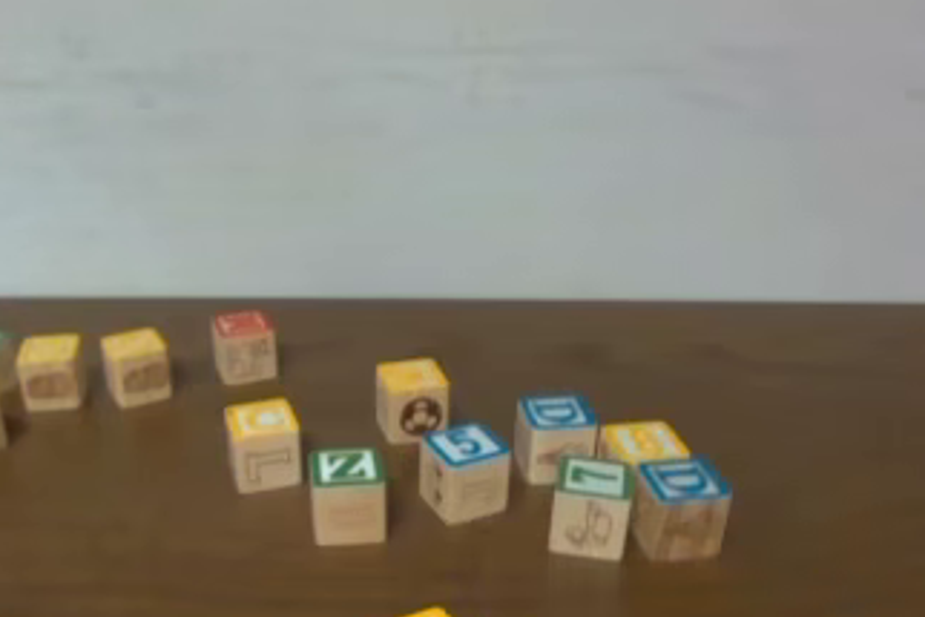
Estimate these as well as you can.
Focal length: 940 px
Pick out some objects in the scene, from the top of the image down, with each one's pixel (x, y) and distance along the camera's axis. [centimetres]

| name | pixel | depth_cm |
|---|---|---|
| wooden alphabet block | [242, 342] | 50.9 |
| wooden alphabet block | [136, 363] | 49.0 |
| wooden alphabet block | [50, 374] | 48.8 |
| wooden alphabet block | [412, 397] | 45.1 |
| wooden alphabet block | [550, 429] | 41.6 |
| wooden alphabet block | [265, 454] | 42.2 |
| wooden alphabet block | [466, 469] | 39.3 |
| wooden alphabet block | [593, 500] | 37.2 |
| wooden alphabet block | [682, 506] | 36.8 |
| wooden alphabet block | [349, 506] | 38.6 |

